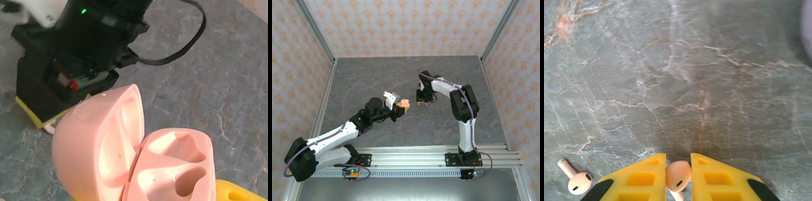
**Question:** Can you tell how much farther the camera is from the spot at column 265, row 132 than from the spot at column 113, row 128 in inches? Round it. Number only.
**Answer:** 13

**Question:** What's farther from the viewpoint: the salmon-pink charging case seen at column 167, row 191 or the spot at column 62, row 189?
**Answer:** spot at column 62, row 189

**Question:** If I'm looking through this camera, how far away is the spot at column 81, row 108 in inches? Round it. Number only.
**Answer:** 3

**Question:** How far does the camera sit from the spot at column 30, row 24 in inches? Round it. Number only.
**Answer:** 10

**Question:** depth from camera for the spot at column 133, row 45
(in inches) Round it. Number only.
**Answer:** 17

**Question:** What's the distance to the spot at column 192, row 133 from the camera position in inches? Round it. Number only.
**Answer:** 4

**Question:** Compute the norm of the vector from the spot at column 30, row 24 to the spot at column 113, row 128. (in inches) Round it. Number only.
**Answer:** 8

